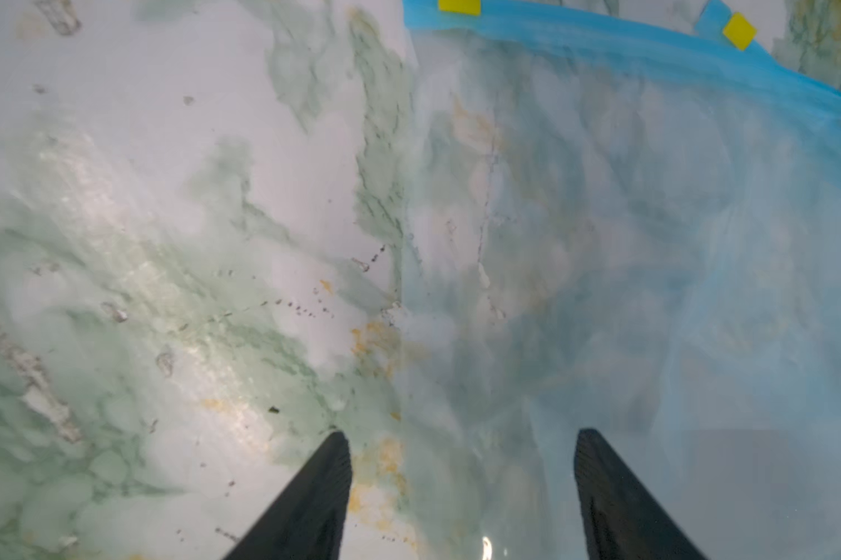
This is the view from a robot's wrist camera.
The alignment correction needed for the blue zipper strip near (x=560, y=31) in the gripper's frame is 40 millimeters to the right and 91 millimeters up.
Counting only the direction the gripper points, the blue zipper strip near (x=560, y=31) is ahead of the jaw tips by 101 millimeters.
